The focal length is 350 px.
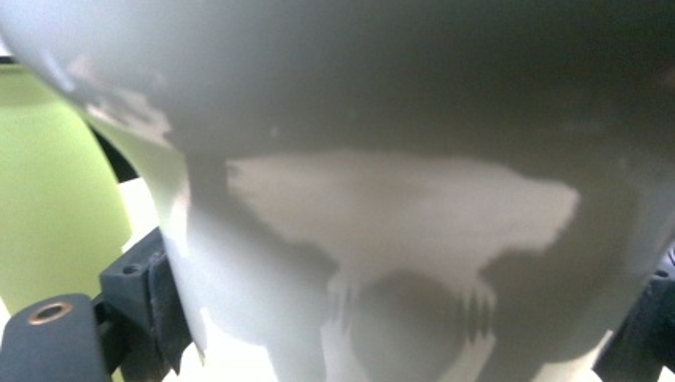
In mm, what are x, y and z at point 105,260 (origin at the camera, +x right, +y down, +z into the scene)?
(-138, 42, 205)

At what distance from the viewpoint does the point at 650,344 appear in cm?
6.5

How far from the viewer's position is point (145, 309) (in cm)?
6.6

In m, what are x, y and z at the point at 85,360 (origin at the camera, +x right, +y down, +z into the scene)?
(-0.039, 0.026, 0.053)

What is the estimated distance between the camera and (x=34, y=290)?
0.189m

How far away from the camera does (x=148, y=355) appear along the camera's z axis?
0.068 m

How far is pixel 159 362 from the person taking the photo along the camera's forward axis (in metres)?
0.069

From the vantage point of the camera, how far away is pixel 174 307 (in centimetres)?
7.3

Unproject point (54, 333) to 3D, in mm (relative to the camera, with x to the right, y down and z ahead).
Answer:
(-47, 24, 58)

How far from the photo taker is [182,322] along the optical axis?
75mm

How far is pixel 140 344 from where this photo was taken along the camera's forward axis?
6.8 cm

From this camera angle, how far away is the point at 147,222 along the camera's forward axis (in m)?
0.458
